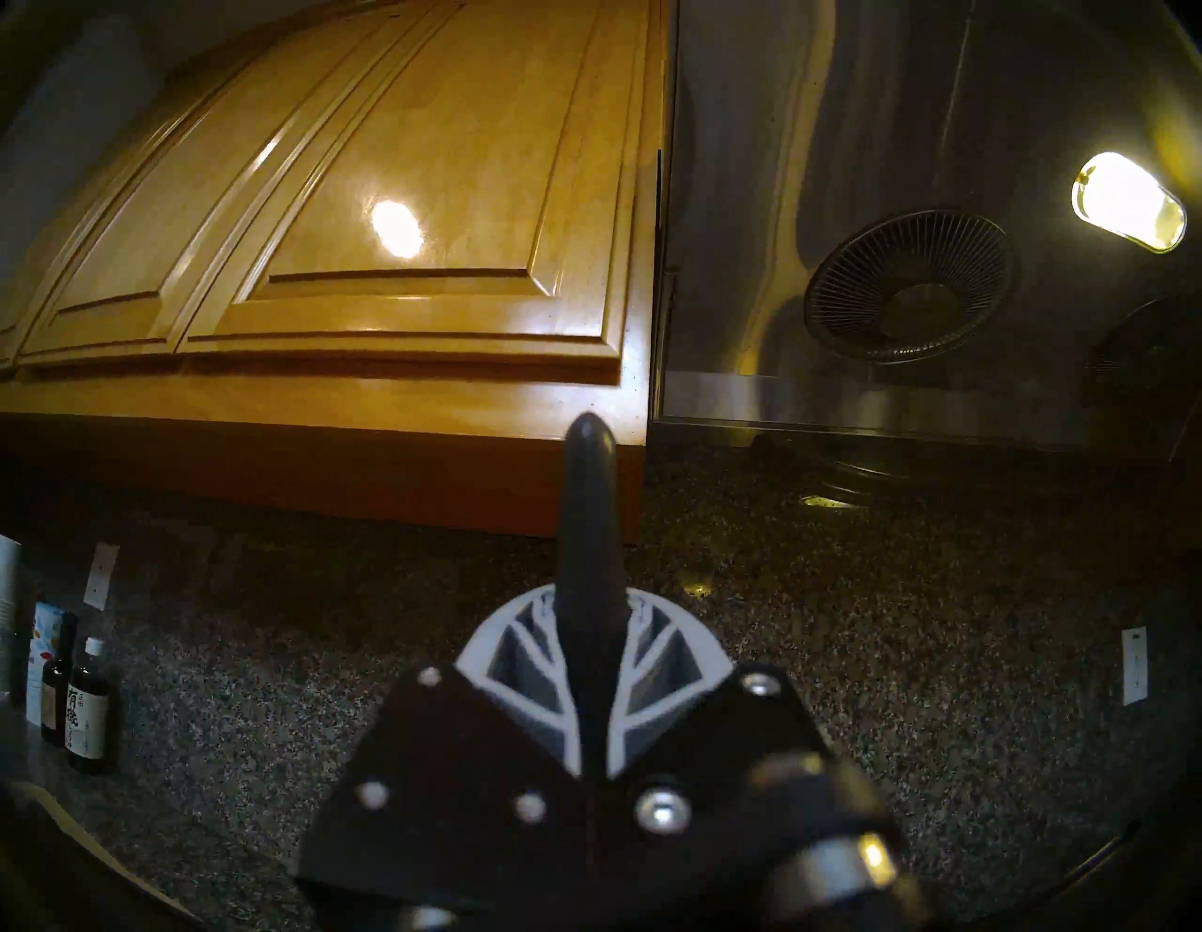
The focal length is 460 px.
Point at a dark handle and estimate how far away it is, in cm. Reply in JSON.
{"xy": [589, 521], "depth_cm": 10.8}
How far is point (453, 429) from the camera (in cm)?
33.2
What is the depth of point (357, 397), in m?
0.347
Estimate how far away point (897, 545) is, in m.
0.545
